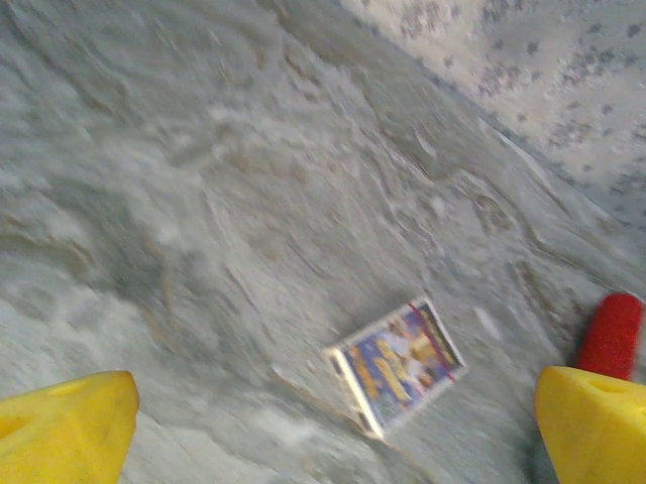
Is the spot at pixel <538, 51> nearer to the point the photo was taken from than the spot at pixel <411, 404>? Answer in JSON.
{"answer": false}

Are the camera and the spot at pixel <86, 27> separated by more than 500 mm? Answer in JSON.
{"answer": false}

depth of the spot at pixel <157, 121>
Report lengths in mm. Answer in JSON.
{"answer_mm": 274}

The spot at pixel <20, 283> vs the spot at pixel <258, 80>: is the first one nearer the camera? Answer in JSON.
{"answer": true}

